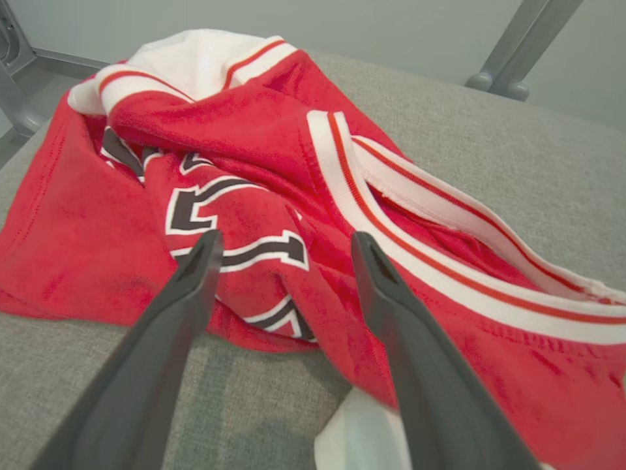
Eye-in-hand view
pixel 223,354 vs the lettering at 283,245 depth delta - 4 cm.
the lettering at 283,245 / pixel 10,47 distance - 97 cm.
nearer the camera, pixel 610,376 or pixel 604,231 - Pixel 610,376.
pixel 250,167 vs pixel 10,47 closest - Pixel 250,167.
